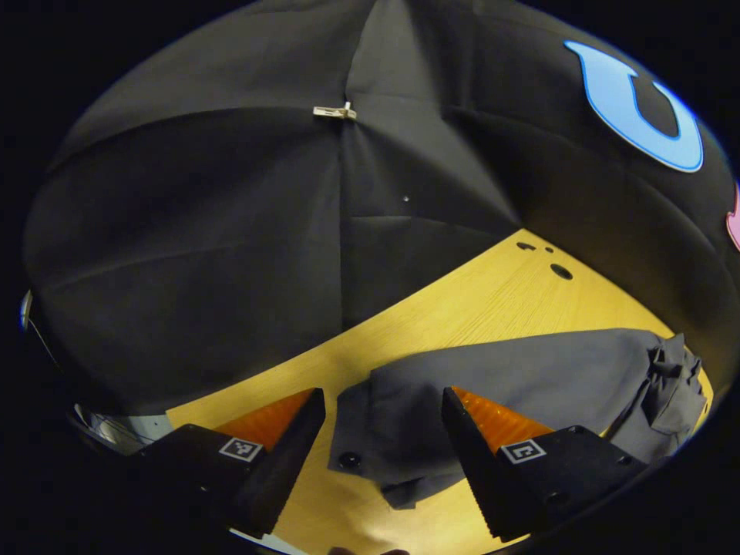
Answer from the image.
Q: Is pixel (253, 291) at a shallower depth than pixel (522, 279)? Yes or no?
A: No.
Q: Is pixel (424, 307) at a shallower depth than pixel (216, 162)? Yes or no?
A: Yes.
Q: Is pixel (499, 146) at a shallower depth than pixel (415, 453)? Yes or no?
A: No.
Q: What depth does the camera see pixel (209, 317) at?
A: 50.2 centimetres.
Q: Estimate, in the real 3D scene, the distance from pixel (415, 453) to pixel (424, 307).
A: 19.0 centimetres.
